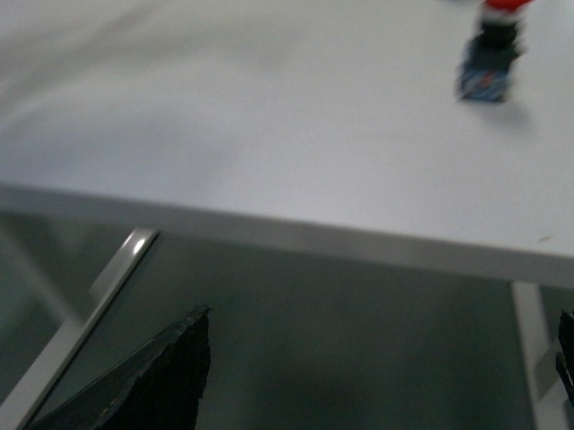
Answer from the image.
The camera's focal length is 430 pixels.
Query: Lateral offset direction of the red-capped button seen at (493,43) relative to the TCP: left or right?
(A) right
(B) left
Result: A
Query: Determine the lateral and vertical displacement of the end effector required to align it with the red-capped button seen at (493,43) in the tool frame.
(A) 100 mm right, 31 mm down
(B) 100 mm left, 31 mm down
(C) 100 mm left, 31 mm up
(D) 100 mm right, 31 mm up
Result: D
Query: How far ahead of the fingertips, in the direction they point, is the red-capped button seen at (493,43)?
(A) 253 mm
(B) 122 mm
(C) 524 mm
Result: A
